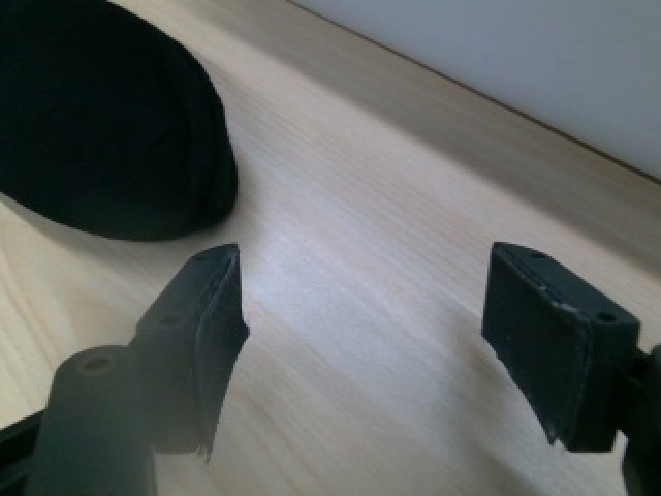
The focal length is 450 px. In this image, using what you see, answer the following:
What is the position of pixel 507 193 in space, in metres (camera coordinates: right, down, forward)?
(0.054, -0.017, 0.139)

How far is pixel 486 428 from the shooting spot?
0.359 feet

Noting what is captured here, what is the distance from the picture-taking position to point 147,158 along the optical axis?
0.499 feet

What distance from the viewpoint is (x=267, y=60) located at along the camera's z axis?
174 millimetres

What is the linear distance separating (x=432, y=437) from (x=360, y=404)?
0.063ft

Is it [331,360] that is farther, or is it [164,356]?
[331,360]

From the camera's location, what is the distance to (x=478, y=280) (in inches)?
4.99

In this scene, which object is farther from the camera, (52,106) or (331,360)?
(52,106)

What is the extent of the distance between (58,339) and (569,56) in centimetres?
16.3

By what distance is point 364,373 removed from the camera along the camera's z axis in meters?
0.117

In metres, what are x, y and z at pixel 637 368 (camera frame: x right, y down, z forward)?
(0.047, 0.019, 0.069)

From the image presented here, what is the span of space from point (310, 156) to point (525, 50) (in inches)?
2.80

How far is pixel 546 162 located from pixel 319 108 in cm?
7.8

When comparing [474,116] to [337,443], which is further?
[474,116]

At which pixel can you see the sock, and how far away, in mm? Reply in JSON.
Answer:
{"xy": [63, 114], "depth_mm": 165}

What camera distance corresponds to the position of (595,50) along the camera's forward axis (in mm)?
114

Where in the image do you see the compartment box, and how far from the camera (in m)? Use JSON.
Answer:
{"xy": [610, 71], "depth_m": 0.116}

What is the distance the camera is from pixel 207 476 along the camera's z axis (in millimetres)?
109

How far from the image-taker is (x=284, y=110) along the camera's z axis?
161 mm
